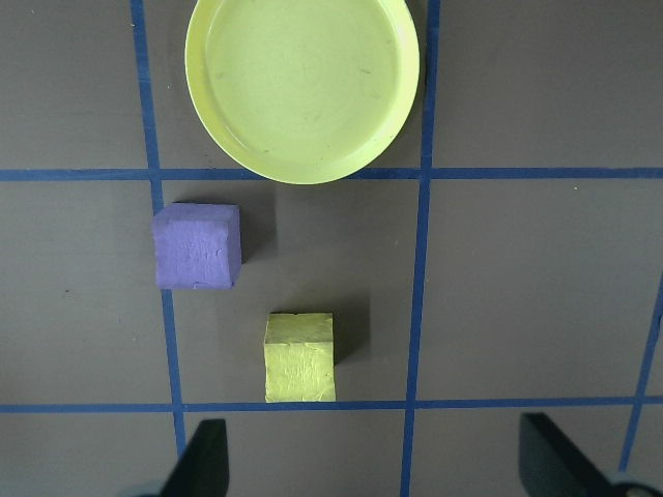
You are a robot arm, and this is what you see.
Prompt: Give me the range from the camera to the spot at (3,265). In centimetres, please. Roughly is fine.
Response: 44 cm.

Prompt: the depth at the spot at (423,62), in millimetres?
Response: 398 mm.

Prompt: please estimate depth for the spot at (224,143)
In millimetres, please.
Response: 397 mm.

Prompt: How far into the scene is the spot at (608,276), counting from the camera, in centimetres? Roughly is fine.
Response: 46 cm.

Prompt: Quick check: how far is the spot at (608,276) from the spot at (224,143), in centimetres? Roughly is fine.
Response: 38 cm.

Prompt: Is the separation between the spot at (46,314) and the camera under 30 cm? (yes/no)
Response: No.

